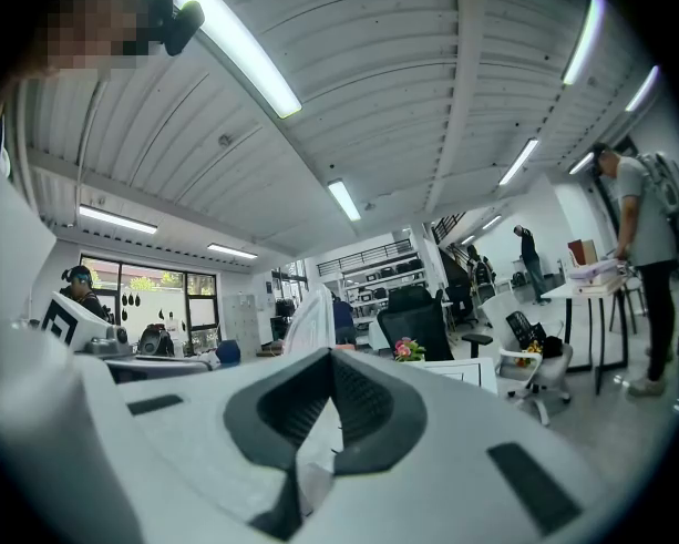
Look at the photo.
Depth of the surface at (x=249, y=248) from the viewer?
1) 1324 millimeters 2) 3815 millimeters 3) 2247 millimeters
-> 2
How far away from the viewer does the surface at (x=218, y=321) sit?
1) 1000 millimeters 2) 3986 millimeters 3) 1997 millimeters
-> 2
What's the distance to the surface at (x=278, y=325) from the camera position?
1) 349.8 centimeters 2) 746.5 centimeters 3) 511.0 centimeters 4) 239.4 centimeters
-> 3
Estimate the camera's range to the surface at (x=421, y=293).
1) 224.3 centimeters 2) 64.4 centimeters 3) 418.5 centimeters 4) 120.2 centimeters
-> 4
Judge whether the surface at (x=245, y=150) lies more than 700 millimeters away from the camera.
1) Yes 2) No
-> 1
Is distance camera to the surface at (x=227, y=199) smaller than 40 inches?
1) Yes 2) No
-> 2
